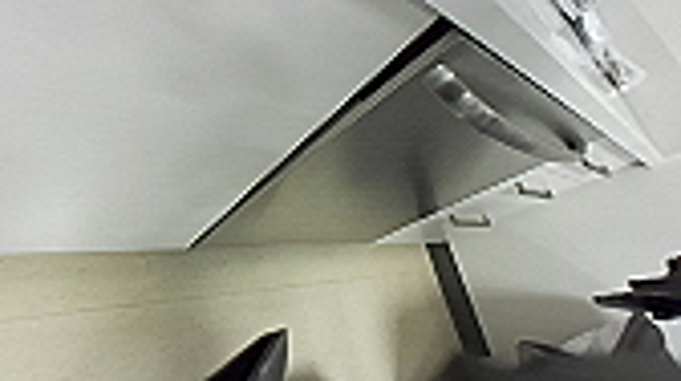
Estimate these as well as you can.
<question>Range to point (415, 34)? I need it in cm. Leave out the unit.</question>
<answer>38.7</answer>
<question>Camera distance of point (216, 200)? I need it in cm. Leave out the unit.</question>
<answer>68.3</answer>
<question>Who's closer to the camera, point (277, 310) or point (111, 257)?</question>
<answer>point (111, 257)</answer>
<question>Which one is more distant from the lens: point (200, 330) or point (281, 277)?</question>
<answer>point (281, 277)</answer>
